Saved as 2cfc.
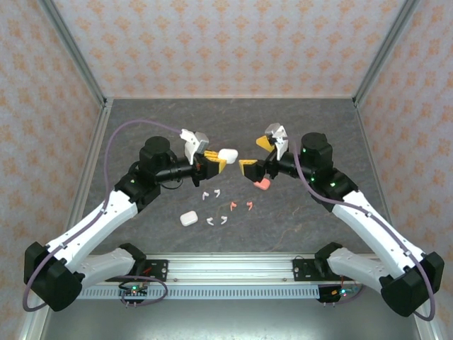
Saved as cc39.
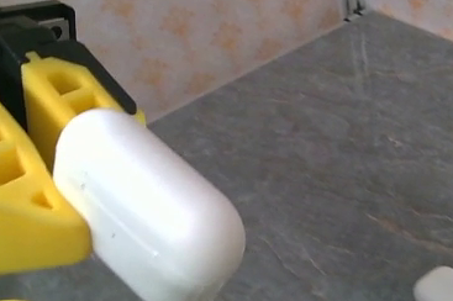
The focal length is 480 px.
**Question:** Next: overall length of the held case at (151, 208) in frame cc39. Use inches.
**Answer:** Somewhere around 2.3 inches.

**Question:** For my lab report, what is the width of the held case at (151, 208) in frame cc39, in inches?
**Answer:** The held case at (151, 208) in frame cc39: about 1.4 inches.

